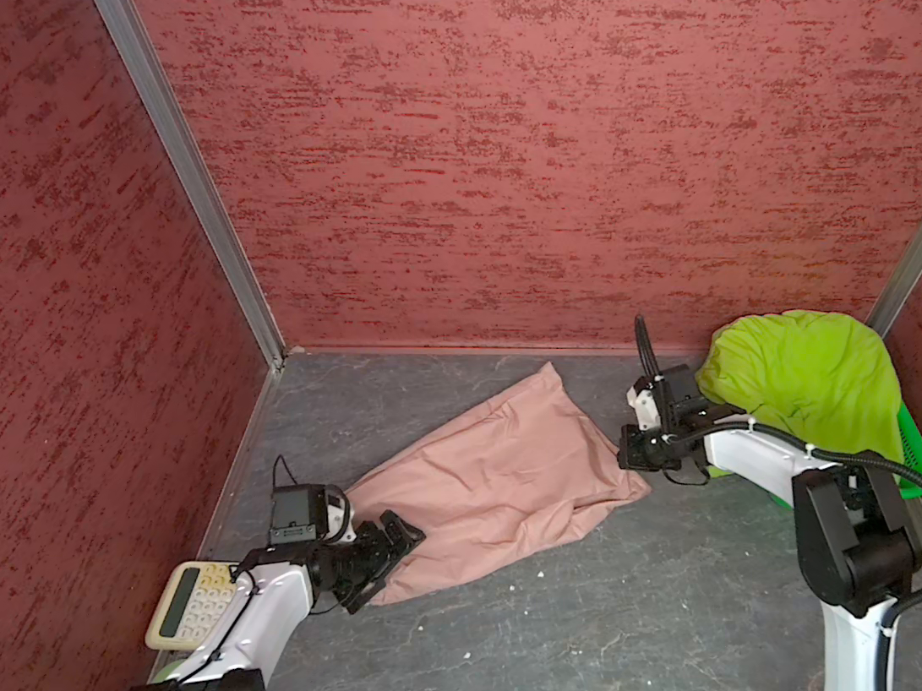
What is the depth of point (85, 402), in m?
0.752
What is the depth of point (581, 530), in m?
0.971
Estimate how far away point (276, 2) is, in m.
0.786
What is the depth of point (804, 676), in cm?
85.0
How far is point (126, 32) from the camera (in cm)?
79.3
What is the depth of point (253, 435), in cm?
115.5
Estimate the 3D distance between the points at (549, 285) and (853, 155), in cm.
52.8
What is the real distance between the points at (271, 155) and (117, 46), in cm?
21.8
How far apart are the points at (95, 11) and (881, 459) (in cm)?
105.7
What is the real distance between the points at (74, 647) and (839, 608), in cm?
86.5
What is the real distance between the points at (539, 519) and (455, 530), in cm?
13.3
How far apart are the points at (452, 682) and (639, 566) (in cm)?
32.3
